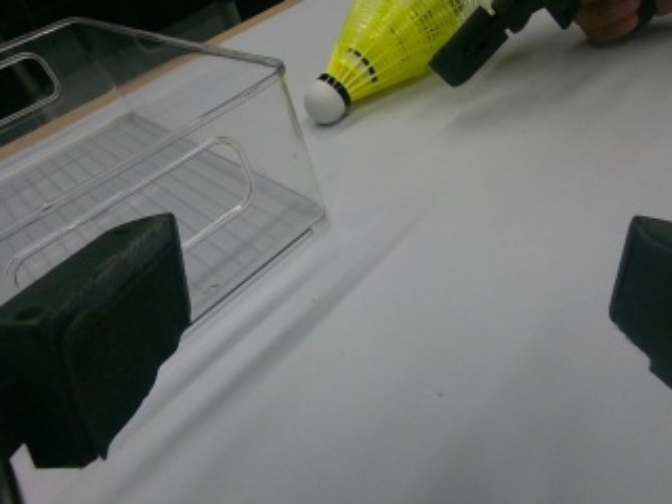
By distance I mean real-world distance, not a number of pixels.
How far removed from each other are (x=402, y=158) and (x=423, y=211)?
0.049 metres

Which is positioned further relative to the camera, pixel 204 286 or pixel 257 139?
pixel 204 286

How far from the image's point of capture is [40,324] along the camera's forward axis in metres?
0.060

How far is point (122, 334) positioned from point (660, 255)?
0.288 feet

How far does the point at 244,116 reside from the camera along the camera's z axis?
0.170m

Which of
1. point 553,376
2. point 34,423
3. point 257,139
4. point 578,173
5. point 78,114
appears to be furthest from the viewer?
point 78,114

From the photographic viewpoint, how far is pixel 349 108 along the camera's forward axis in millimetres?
314

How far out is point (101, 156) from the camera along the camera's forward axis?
345 mm

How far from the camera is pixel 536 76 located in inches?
11.31

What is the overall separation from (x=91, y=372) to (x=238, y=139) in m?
0.123

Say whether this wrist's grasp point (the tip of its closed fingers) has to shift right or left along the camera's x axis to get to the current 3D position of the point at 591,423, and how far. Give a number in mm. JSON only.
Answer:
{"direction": "right", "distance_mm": 64}

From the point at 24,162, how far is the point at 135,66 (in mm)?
137

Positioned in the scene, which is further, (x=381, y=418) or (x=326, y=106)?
(x=326, y=106)

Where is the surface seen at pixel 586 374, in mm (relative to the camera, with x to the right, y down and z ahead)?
(81, 40, 141)

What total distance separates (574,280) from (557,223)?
1.30 inches

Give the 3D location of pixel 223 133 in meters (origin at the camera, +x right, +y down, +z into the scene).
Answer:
(-0.040, -0.043, 0.167)

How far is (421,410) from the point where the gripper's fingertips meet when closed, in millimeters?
71

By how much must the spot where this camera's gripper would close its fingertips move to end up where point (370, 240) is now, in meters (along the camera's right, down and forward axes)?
(0.004, -0.001, 0.106)

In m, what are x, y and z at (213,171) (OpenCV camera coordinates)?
(-0.076, -0.050, 0.290)

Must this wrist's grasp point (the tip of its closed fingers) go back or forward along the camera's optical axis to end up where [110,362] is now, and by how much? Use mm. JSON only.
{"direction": "back", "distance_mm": 38}

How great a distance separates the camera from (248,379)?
0.570 ft

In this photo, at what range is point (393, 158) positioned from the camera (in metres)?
0.257

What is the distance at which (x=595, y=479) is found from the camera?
0.394 feet

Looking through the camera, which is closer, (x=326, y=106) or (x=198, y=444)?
(x=198, y=444)

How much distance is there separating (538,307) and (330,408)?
0.084m

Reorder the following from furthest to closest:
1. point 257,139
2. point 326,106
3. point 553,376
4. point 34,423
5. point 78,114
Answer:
point 78,114, point 326,106, point 257,139, point 553,376, point 34,423

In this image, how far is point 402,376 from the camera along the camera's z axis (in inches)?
6.22
